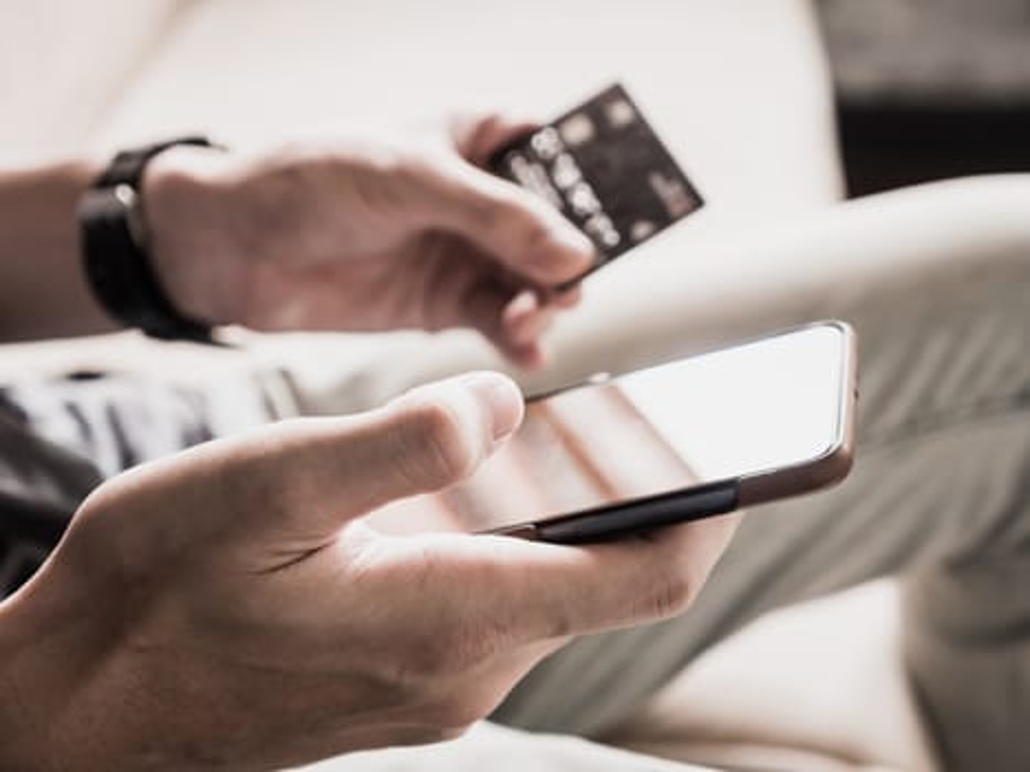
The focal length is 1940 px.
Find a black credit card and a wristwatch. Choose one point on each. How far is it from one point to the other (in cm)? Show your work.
Black credit card: pixel (603, 173), depth ≈ 61.0 cm
Wristwatch: pixel (131, 250), depth ≈ 61.3 cm
Gap across the image ≈ 15.1 cm
Depth gap = 61.3 - 61.0 = 0.3 cm
Distance = √(gap across the image² + depth gap²) = √(15.1² + 0.3²) = 15.1 cm
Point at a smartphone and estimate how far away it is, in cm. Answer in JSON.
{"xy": [664, 446], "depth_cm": 47.5}
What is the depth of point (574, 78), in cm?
78.9
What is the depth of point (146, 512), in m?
0.43
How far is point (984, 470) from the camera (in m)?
0.56
